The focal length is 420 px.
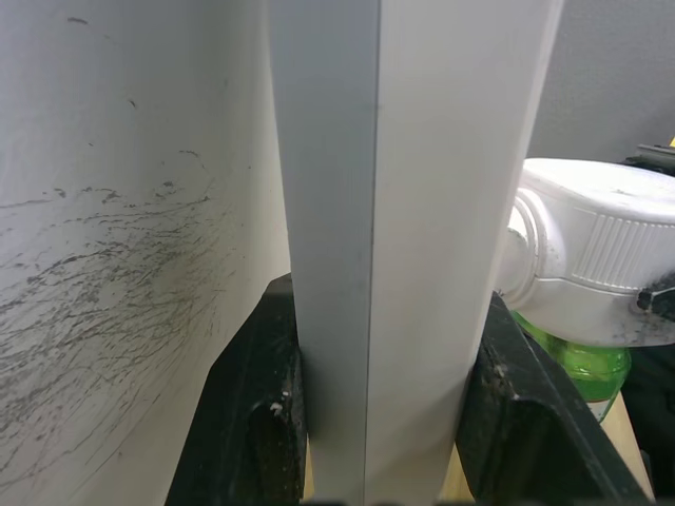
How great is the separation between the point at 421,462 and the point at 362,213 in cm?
4.9

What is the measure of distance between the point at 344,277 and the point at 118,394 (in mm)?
77

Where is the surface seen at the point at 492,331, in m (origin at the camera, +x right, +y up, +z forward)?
(0.025, -0.013, 0.067)

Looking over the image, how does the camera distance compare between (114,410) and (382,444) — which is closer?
(382,444)

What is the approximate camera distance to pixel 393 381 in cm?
6.3

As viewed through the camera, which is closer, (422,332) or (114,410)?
(422,332)

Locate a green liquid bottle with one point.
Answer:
(581,367)

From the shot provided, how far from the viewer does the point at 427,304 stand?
0.058 m

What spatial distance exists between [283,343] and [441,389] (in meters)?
0.026

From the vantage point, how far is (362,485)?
77 mm

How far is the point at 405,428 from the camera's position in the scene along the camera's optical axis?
68mm

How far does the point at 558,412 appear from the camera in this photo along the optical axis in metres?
0.056

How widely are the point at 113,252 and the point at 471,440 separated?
81 mm

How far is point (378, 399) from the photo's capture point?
0.064m

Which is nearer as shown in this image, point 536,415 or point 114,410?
point 536,415

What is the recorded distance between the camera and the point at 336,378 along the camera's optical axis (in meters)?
0.065

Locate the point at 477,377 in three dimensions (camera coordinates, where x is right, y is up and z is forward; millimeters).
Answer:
(22, -20, 65)

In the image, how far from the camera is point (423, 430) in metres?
0.069
